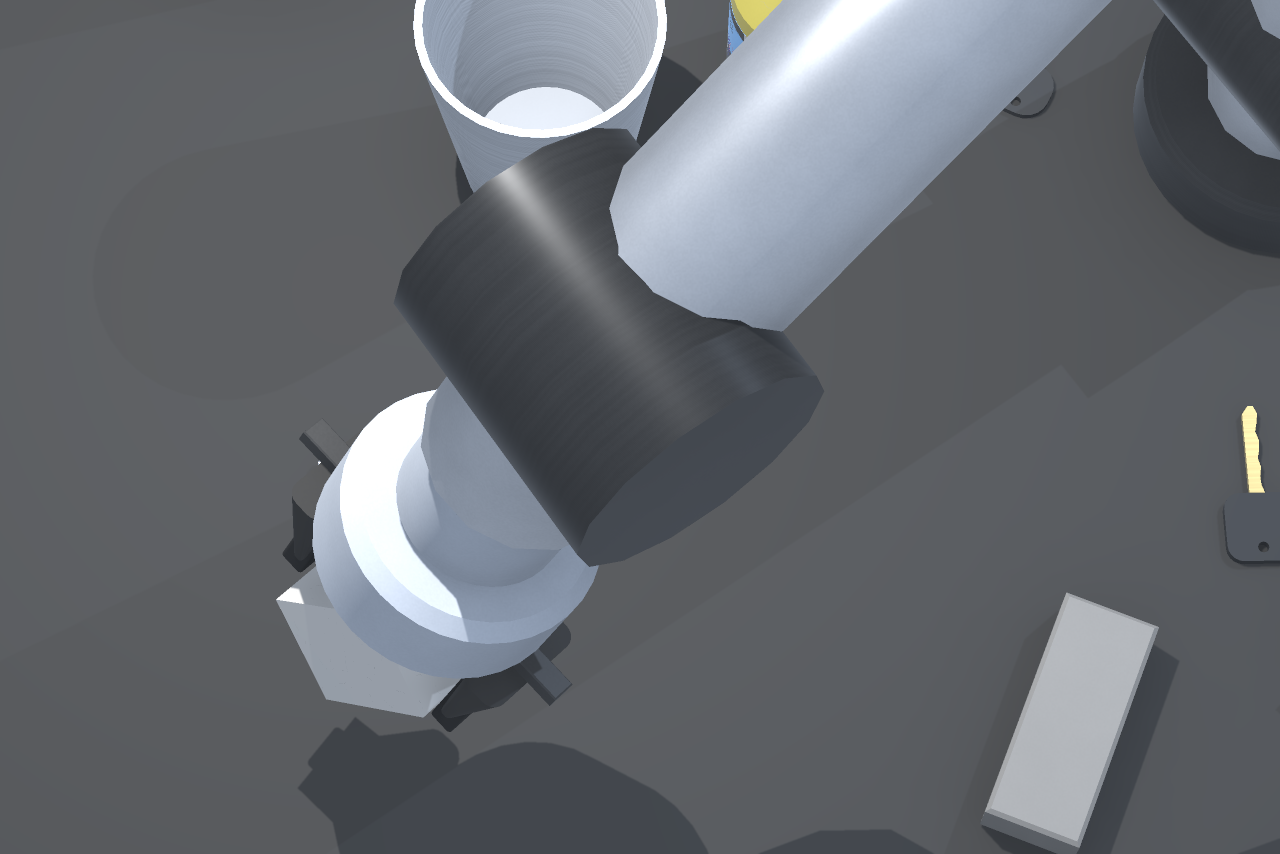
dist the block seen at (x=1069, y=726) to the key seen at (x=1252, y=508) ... 0.1 m.
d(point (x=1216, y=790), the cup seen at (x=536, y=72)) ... 0.4 m.
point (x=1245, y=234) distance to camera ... 1.3 m.
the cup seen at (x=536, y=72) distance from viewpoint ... 1.3 m.
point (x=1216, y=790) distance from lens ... 1.2 m.
